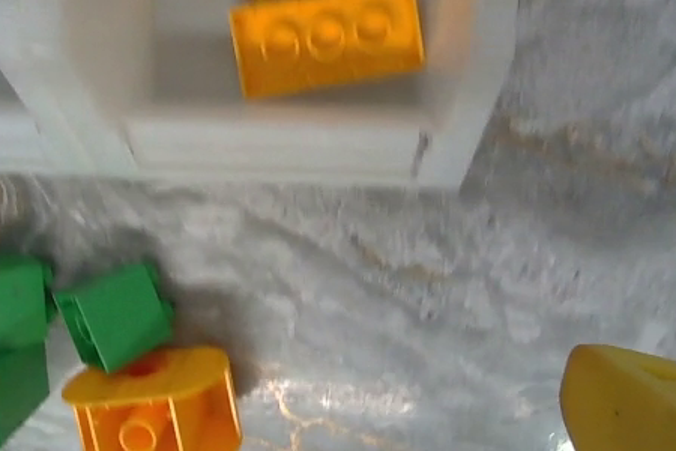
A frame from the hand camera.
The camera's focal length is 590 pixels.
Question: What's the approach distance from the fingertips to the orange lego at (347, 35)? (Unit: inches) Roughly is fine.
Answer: 5 in

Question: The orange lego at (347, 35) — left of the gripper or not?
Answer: no

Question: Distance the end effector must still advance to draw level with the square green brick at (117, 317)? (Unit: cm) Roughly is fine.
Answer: 10 cm

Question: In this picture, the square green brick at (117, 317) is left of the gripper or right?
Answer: left

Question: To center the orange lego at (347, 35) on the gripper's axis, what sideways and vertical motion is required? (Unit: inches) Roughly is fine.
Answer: right by 1 in, then up by 1 in

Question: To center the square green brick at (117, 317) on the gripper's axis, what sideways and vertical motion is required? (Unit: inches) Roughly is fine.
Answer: left by 2 in, then down by 3 in

